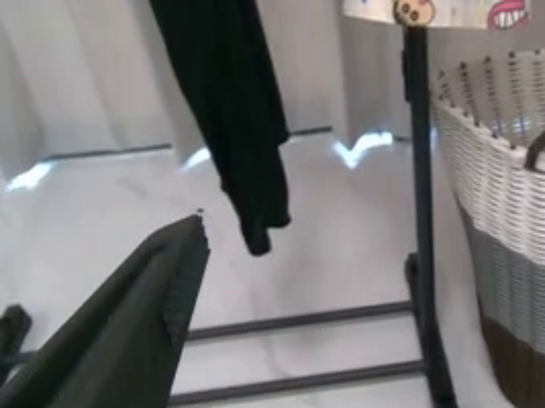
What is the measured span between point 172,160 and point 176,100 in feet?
0.505

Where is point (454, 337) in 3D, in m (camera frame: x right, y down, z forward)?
(0.305, 0.223, 1.064)

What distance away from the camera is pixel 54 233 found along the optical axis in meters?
1.517

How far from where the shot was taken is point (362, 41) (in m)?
1.472

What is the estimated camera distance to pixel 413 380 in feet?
3.301

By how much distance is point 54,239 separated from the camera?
4.907 feet

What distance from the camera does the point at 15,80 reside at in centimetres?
165.4

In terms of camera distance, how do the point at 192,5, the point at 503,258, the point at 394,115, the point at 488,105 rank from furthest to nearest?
1. the point at 394,115
2. the point at 488,105
3. the point at 503,258
4. the point at 192,5

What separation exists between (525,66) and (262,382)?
62.1cm

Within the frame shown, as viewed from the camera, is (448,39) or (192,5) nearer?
(192,5)

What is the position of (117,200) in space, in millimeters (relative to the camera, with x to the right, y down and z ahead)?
(-338, -5, 1591)

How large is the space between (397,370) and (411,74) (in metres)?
0.471

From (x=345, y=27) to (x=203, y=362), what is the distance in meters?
0.776

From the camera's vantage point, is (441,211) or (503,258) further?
(441,211)

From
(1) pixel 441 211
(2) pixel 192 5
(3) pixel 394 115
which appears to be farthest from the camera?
(3) pixel 394 115

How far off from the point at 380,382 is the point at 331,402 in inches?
3.31

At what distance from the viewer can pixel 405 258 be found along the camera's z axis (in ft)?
4.123

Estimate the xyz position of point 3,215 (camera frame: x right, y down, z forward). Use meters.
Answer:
(-0.581, 0.028, 1.600)

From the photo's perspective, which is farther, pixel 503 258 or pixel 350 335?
pixel 350 335

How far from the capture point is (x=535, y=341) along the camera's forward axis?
79.8 centimetres

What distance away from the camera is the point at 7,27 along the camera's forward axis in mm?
1587

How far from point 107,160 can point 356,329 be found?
868 millimetres

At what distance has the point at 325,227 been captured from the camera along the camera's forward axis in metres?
1.379
